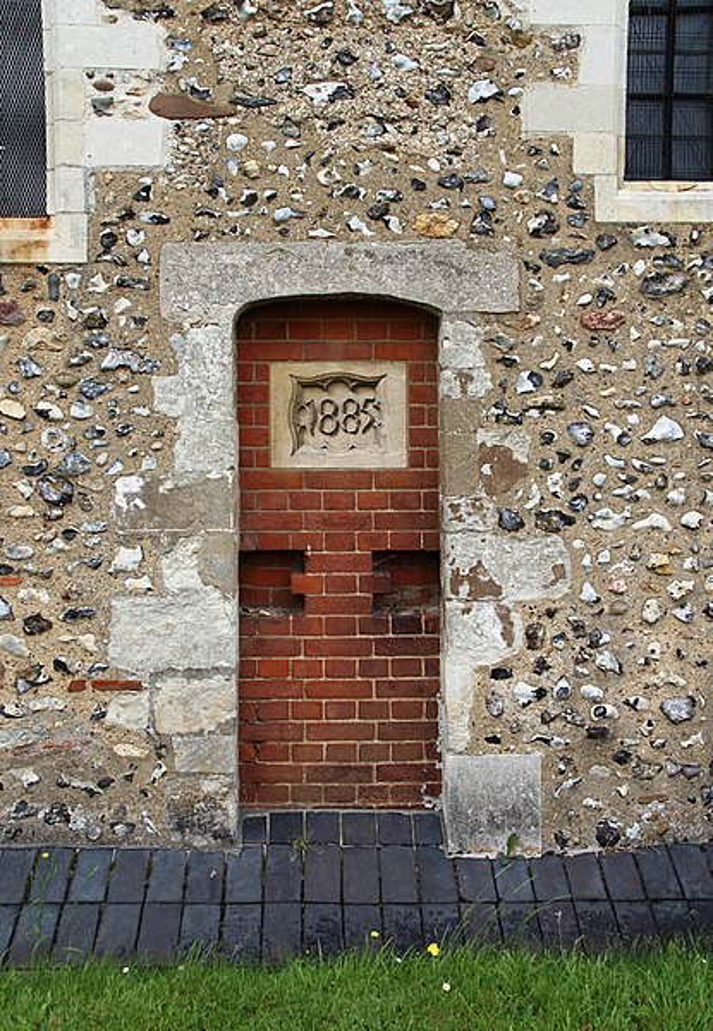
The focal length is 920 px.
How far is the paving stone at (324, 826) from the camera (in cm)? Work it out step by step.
Edges: (305, 828), (339, 828)
Real size ≈ 15.3 cm
Size in pixels = 339 - 305 = 34 px
Distance = focal length * real size / size in pixels = 920 * 15.3 / 34 = 414.0 cm
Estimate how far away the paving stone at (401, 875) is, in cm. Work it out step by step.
Edges: (397, 846), (400, 903)
Real size ≈ 24.0 cm
Size in pixels = sqrt((400 - 397)^2 + (903 - 846)^2) = 57 px
Distance = focal length * real size / size in pixels = 920 * 24.0 / 57 = 387.4 cm
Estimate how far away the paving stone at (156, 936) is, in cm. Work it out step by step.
Edges: (158, 903), (158, 962)
Real size ≈ 23.2 cm
Size in pixels = 962 - 903 = 59 px
Distance = focal length * real size / size in pixels = 920 * 23.2 / 59 = 361.8 cm
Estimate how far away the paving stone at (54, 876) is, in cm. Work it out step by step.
Edges: (55, 848), (44, 903)
Real size ≈ 23.3 cm
Size in pixels = sqrt((55 - 44)^2 + (903 - 848)^2) = 56 px
Distance = focal length * real size / size in pixels = 920 * 23.3 / 56 = 382.8 cm
